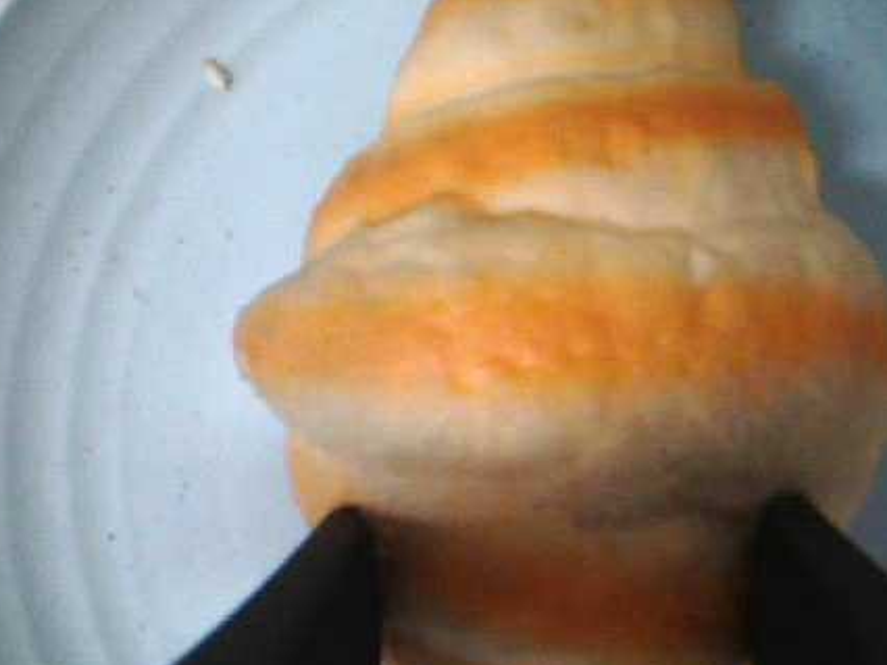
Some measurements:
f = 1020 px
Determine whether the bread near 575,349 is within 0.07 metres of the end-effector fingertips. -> Yes
